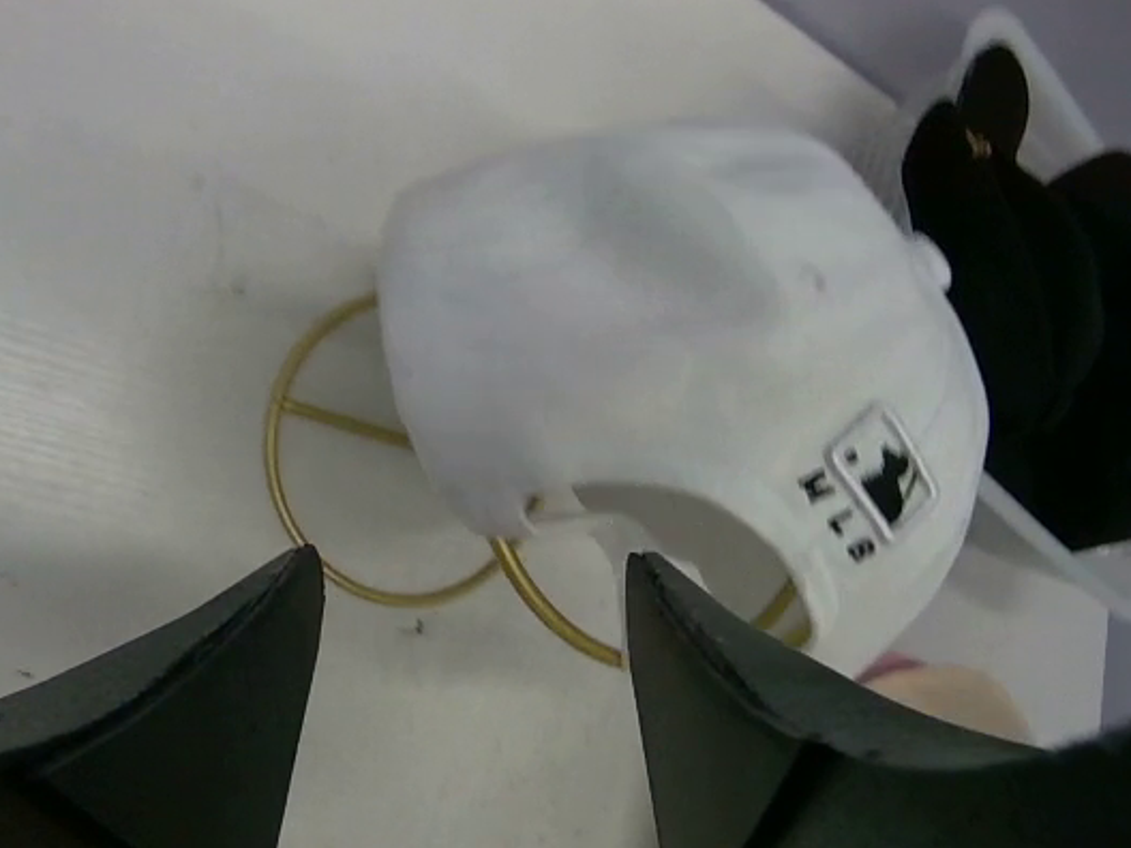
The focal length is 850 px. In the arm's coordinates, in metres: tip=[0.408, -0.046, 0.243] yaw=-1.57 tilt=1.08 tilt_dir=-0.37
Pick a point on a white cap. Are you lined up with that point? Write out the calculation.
White cap: pixel (680, 352)
Going straight down, the gripper lands at: (192, 545)
Error right in the picture ≈ 0.046 m
Error up in the picture ≈ 0.043 m
Picture right, in the arm's axes = (cos(yaw), sin(yaw)) = (cos(-1.57), sin(-1.57)) = (0.001, -1.000)
Picture up, in the arm's axes = (-sin(yaw), cos(yaw)) = (1.000, 0.001)
Move = error right × picture right + error up × picture up = 0.046 × (0.001, -1.000) + 0.043 × (1.000, 0.001) = (0.043, -0.046) m
Target = tip + move = (0.408, -0.046) + (0.043, -0.046) = (0.451, -0.092) m
Length of the move = √(0.043² + (-0.046)²) = 0.063 m
Lined up (within 0.02 m)? 0.063 ≥ 0.02, so no
